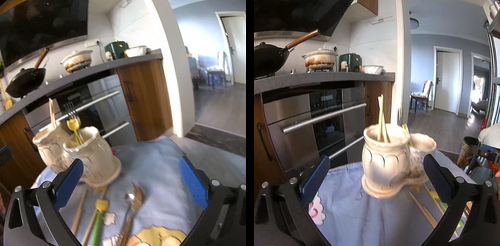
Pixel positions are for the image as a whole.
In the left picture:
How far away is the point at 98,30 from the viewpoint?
104.4 centimetres

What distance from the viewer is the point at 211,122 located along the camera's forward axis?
1091 millimetres

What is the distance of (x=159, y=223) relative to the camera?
133 millimetres

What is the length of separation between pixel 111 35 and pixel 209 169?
5.435 feet

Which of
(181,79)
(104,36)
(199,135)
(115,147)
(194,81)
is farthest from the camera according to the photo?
(194,81)

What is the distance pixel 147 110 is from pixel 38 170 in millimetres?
876

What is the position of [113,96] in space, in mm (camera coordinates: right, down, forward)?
(-58, -164, 720)

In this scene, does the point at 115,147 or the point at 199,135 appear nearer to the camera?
the point at 115,147

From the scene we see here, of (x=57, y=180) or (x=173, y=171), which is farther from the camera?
(x=173, y=171)

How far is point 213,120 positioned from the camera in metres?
1.104

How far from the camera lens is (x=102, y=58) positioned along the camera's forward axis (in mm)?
1167

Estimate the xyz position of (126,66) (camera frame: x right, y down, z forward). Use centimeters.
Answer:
(1.9, -37.1, 71.9)

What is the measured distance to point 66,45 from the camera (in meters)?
0.936

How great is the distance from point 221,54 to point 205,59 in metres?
0.689

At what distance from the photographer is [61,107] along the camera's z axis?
57.2cm

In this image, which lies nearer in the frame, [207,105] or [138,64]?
[138,64]

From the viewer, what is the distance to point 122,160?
0.982ft

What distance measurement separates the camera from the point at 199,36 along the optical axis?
2070 millimetres

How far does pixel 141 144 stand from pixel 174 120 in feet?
2.858

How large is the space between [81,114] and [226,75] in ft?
10.494

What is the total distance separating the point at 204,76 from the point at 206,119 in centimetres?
211.0

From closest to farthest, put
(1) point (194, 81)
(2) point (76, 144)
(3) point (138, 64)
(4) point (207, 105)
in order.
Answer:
(2) point (76, 144), (3) point (138, 64), (4) point (207, 105), (1) point (194, 81)

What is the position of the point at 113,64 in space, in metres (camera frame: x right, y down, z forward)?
(-0.061, -0.343, 0.646)
